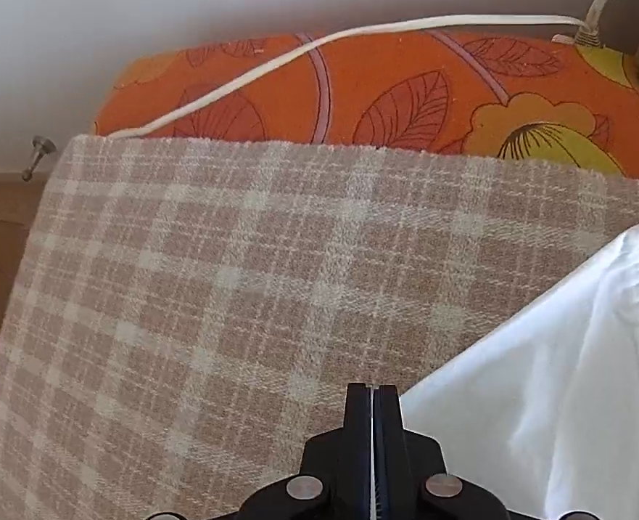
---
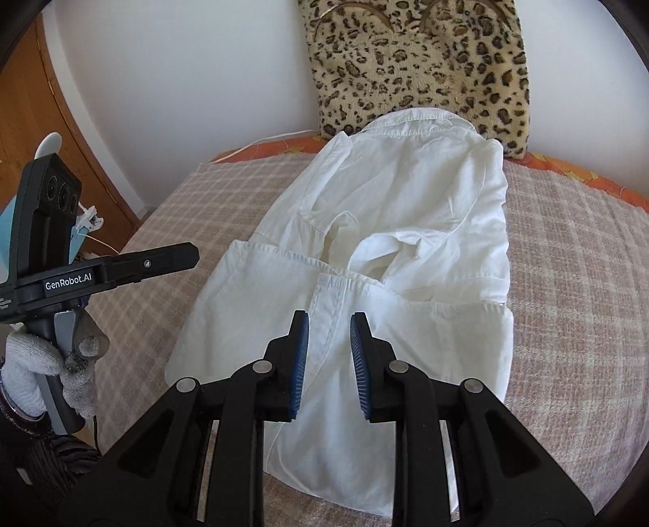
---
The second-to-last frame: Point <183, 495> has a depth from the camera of 17 cm.
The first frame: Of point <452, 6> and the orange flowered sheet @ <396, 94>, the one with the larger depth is point <452, 6>.
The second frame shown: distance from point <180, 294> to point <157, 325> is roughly 5 cm
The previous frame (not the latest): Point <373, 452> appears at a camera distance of 9 cm.
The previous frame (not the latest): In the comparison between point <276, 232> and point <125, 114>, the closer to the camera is point <276, 232>.
